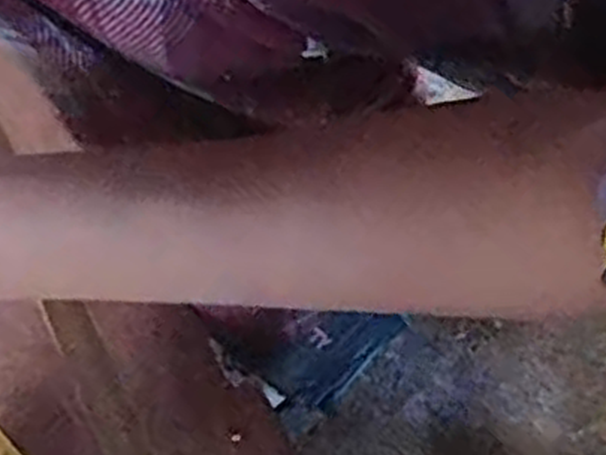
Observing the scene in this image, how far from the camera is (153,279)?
0.877 ft

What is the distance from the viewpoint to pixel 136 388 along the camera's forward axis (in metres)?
0.415

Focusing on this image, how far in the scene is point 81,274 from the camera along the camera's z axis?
26.5 cm

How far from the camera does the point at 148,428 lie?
1.335 ft

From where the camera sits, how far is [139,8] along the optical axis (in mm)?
242

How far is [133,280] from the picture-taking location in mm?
268
